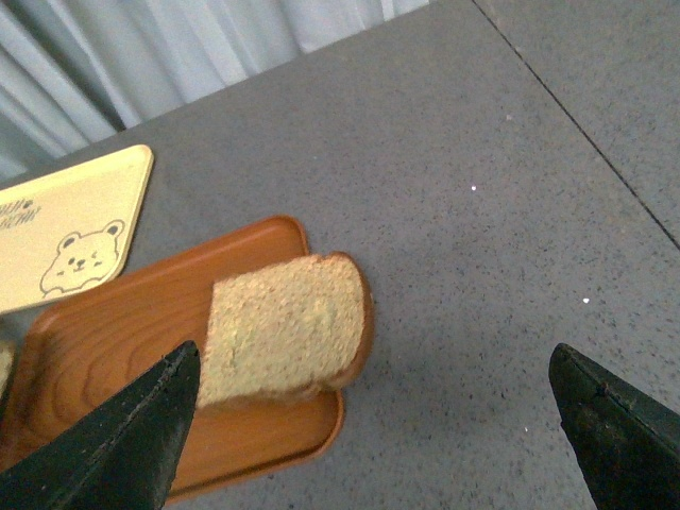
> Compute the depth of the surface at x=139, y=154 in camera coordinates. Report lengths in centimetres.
55.7 centimetres.
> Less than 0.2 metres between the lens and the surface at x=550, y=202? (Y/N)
N.
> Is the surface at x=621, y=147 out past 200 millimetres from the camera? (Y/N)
Y.
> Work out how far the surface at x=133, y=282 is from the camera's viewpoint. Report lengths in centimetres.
42.7 centimetres.
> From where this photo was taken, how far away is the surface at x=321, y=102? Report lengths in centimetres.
50.7 centimetres.
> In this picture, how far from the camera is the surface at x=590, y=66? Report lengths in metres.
0.405 metres.
